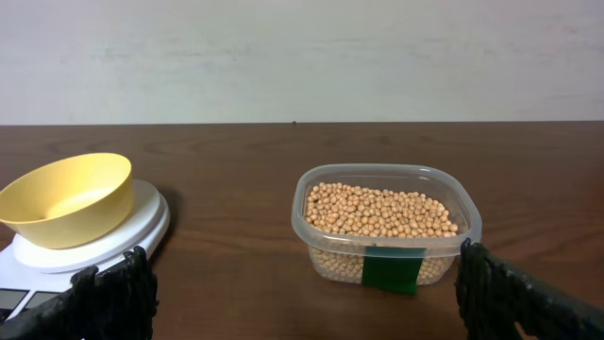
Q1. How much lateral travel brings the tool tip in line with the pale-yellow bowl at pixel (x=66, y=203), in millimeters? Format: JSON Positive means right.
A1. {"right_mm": -262}

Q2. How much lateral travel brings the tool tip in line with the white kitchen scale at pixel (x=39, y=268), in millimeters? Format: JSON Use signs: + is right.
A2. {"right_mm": -247}

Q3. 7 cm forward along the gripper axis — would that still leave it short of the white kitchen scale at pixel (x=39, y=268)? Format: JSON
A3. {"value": true}

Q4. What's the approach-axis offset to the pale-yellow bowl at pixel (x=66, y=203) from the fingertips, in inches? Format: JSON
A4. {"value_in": 8.6}

